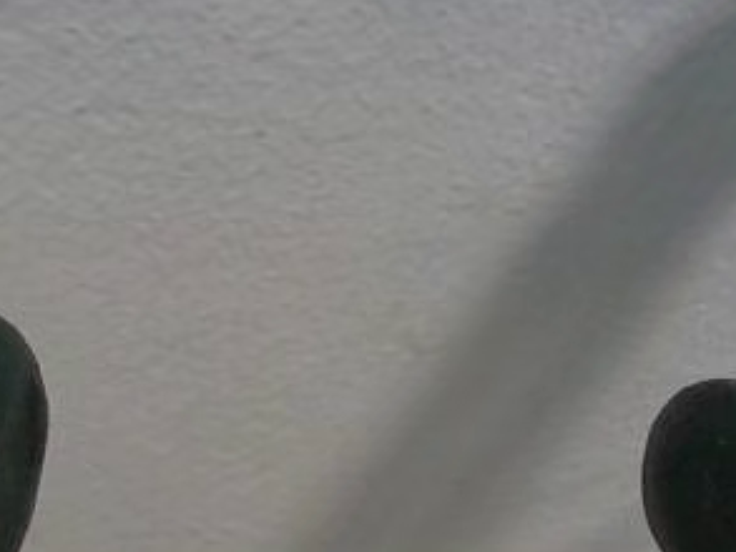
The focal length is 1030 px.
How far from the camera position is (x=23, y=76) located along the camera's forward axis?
0.549 feet

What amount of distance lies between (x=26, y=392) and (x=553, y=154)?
0.441ft

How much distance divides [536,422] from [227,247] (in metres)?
0.100

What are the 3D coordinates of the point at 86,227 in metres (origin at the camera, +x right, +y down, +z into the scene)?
(-0.053, -0.009, 0.190)

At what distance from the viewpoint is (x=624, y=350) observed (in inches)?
9.73

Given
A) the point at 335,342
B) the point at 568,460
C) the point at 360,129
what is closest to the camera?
the point at 360,129

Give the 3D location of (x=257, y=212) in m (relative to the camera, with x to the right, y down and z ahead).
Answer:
(-0.022, -0.012, 0.197)

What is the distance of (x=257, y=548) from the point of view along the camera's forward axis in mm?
269

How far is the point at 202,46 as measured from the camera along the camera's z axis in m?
0.172

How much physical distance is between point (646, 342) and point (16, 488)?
0.186m

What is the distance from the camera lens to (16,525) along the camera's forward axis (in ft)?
0.296

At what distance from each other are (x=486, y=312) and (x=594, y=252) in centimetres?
2.6

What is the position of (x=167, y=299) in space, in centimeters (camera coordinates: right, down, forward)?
(-4.1, 0.5, 20.6)

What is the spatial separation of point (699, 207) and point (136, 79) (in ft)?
0.395

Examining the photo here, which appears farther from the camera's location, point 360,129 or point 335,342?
point 335,342

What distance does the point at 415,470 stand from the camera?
262 millimetres

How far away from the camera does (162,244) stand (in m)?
0.197

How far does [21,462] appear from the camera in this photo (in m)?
0.090

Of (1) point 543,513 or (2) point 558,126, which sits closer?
(2) point 558,126

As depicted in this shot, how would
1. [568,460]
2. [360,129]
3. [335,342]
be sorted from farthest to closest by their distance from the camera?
[568,460], [335,342], [360,129]

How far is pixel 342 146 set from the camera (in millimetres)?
191

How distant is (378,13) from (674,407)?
96 mm

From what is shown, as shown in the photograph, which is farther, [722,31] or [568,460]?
[568,460]
